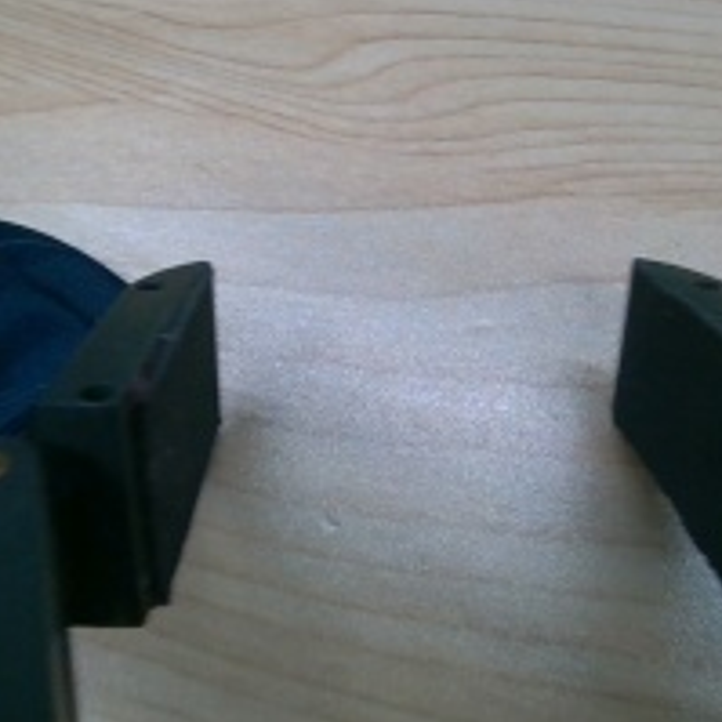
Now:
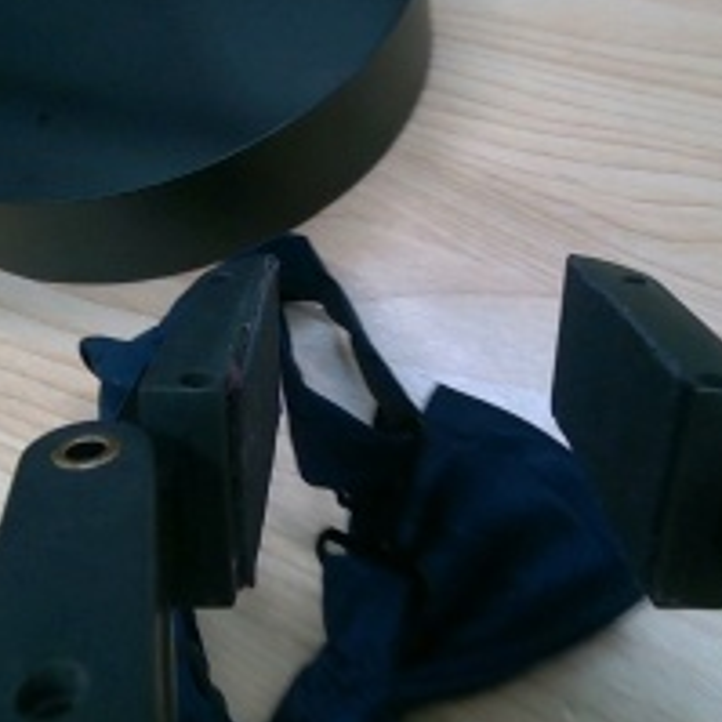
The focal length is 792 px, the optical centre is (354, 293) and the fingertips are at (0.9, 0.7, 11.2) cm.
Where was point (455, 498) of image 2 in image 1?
out of view
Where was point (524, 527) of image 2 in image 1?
[0, 340]
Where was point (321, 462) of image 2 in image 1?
out of view
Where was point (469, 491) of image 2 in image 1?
out of view
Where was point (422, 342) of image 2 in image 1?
out of view
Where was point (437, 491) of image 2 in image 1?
out of view
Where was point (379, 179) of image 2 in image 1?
out of view
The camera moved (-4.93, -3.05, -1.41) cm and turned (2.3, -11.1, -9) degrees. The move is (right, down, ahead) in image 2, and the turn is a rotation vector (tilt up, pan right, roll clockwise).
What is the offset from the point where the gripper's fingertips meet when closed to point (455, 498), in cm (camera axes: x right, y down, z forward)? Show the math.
Same point in image 1: out of view, so can't triangulate
Depth by eye ~ 11.9 cm
Right of the camera = (x - centre x) * depth / focal length = (455 - 354) * 11.9 / 792 = 1.5 cm
Down from the camera = (y - centre y) * depth / focal length = (498 - 293) * 11.9 / 792 = 3.1 cm
From the fingertips = (right, down, depth) - fingertips = (1.5, 3.1, 11.9) - (0.9, 0.7, 11.2) = (0.6, 2.4, 0.7) cm
Would the fingertips close on that exact spot? no
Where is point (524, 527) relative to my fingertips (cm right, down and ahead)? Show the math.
Same point in image 1: (0, 340)
Lens distortion: small
With the camera's turn undone = (0, 340) rotated by (-2.3, 11.1, 9) degrees = (165, 327)
Disparity in x = 165 - 524 = -359 px
Pixels from centre = 165 - 354 = -189 px
Depth = (focal length * move right - pixels from centre * move ahead) / disparity = (792 * (-4.93) - (-189) * (-1.41)) / (-359) = (-3904.56 - 266.49) / (-359) = -4171.05 / (-359) = 11.6 cm
Right of the camera = (x - centre x) * depth / focal length = (524 - 354) * 11.6 / 792 = 2.5 cm
Down from the camera = (y - centre y) * depth / focal length = (527 - 293) * 11.6 / 792 = 3.4 cm
From the fingertips = (right, down, depth) - fingertips = (2.5, 3.4, 11.6) - (0.9, 0.7, 11.2) = (1.6, 2.7, 0.4) cm
Would the fingertips close on that exact spot? no
